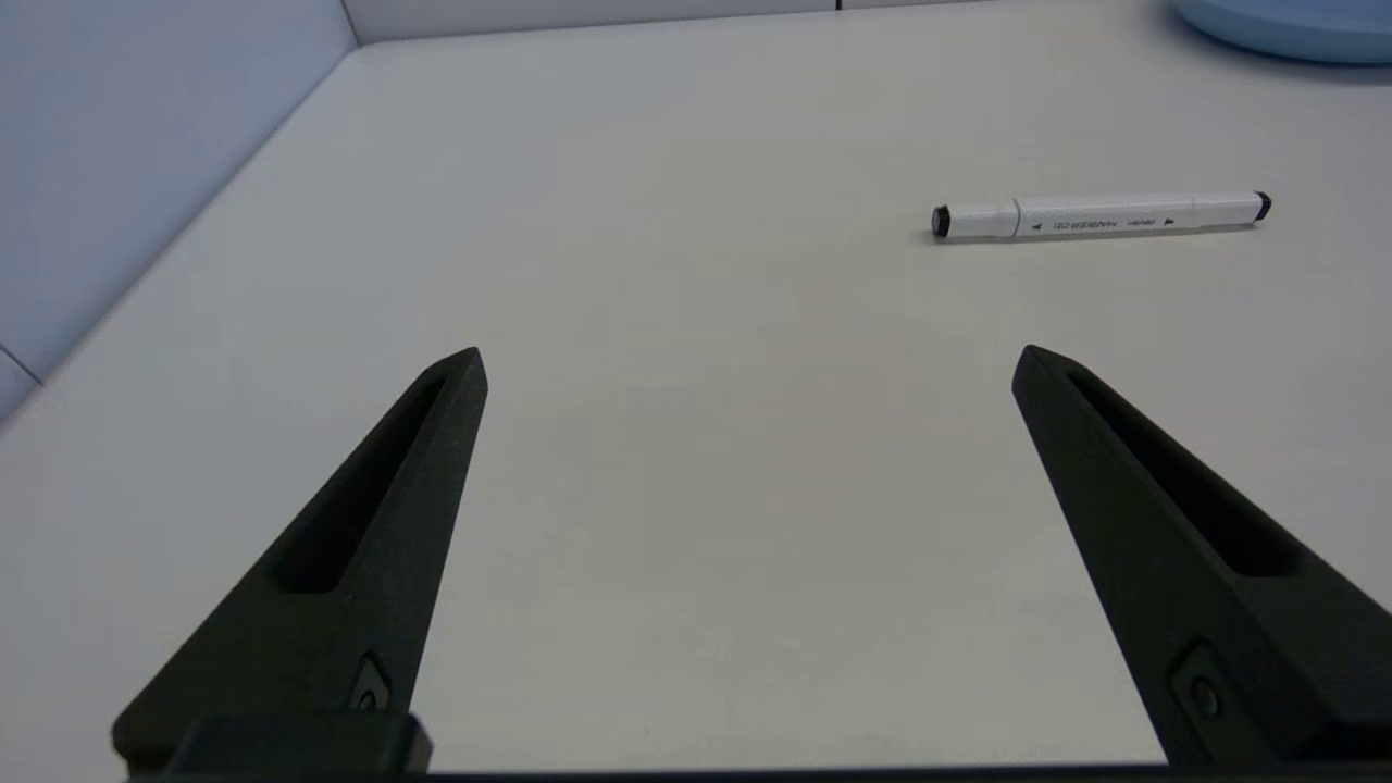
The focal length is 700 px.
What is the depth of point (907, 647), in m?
0.198
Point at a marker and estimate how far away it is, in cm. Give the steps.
Pixel: (1100, 215)
Opposite edges: (931, 224), (1271, 208)
Span in pixels = sqrt((1271 - 931)^2 + (224 - 208)^2) = 340 px
True span: about 15.5 cm
Distance from the camera = focal length * true span / span in pixels = 700 * 15.5 / 340 = 31.9 cm
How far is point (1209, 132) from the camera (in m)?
0.398
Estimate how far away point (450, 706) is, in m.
0.195
